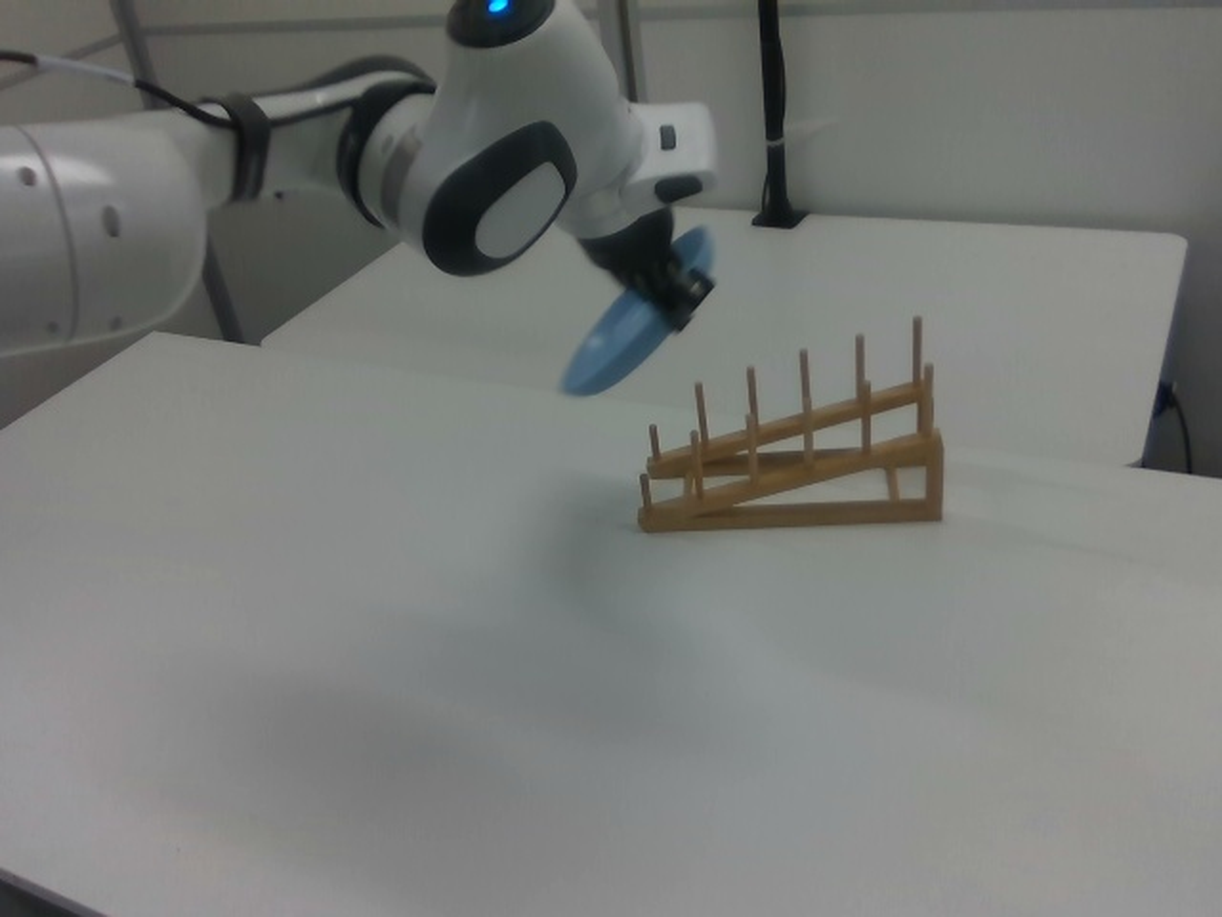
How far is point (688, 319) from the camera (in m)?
0.977
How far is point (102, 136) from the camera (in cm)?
56.9
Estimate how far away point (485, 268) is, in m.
0.743
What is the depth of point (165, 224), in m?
0.570
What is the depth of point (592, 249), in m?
0.852
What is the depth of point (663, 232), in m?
0.856
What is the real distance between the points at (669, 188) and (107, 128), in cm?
36.3
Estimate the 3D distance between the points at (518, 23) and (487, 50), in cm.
2.4
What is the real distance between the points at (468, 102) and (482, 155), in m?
0.032
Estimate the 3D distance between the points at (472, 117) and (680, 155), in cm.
16.2
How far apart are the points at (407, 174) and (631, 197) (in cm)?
16.2
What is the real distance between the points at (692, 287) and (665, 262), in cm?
2.9
